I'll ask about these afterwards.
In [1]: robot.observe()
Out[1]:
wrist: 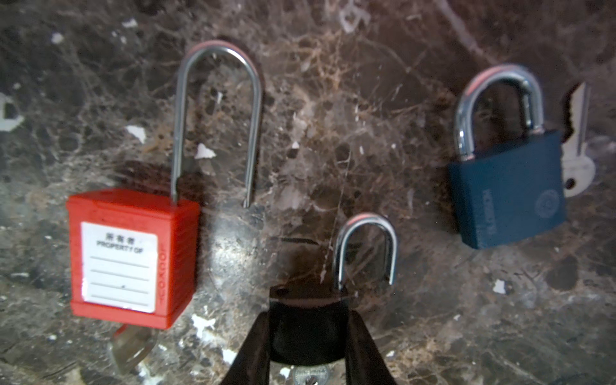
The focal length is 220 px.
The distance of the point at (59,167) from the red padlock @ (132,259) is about 5.6 cm.
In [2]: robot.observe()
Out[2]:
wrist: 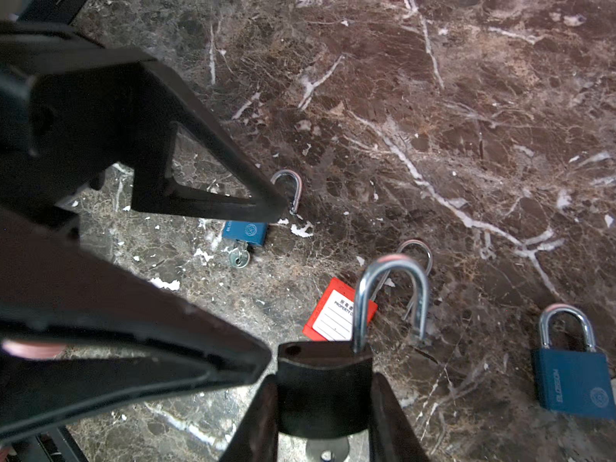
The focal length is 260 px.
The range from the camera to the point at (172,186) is 14.3 cm.
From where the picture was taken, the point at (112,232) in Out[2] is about 27.5 cm away.
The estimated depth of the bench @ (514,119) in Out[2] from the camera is 21.5 cm.
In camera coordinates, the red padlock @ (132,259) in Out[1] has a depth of 7.9 cm.
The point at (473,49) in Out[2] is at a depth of 24.1 cm.
